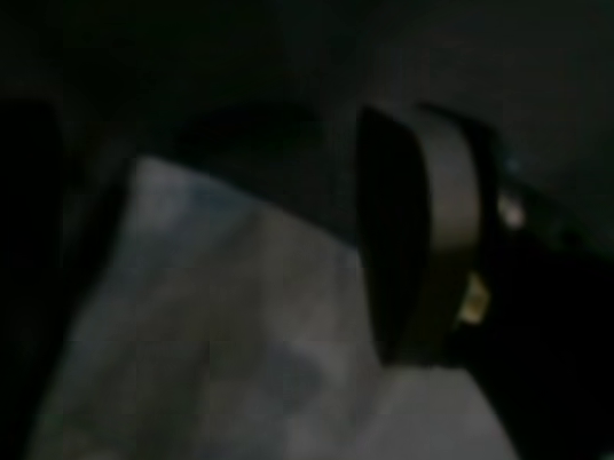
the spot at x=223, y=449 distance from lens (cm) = 14.0
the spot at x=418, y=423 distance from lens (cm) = 15.9
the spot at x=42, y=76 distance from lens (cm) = 10.6
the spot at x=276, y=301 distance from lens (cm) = 13.6
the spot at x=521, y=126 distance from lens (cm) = 14.9
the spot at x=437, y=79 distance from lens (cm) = 13.7
